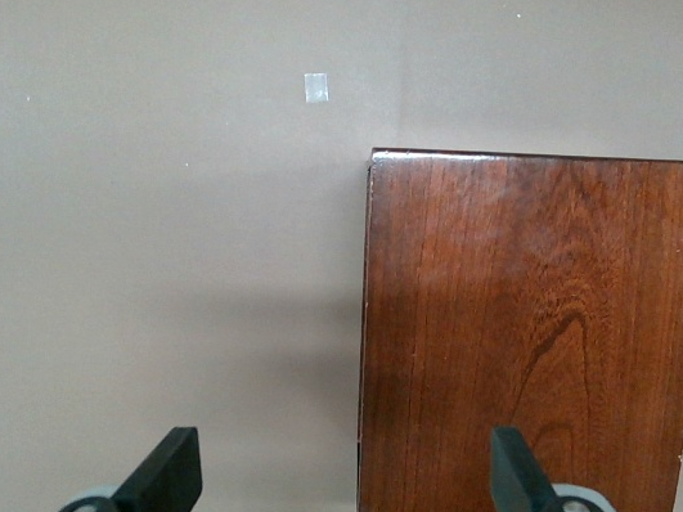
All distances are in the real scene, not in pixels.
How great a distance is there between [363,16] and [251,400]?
1.486 ft

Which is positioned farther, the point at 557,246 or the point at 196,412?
the point at 196,412

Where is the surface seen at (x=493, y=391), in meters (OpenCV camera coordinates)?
(0.116, 0.104, 0.373)

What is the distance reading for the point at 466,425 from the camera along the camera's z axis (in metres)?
0.38

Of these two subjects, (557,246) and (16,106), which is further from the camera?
(16,106)

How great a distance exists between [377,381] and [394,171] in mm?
155

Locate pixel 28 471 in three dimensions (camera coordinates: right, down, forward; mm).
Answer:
(-390, 269, 619)

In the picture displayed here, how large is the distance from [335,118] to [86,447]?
0.50 m

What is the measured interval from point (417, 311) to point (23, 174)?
18.73 inches

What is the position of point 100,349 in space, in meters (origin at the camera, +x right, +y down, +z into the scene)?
(-0.285, 0.111, 0.594)

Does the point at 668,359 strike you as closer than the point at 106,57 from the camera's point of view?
Yes

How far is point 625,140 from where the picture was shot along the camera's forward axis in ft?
1.79

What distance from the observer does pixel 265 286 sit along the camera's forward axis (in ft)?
1.90

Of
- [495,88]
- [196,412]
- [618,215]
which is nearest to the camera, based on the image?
[618,215]

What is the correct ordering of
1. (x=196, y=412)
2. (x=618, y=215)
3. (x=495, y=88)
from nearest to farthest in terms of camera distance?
(x=618, y=215) → (x=495, y=88) → (x=196, y=412)

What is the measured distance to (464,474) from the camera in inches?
15.08

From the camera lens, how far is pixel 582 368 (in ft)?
1.21

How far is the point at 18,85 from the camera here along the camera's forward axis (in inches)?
21.76

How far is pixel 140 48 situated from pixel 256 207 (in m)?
0.21

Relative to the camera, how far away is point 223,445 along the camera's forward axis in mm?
608

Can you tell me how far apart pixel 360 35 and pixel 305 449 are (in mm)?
483

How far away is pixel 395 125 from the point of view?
0.55 metres

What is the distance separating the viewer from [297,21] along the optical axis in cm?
53.6
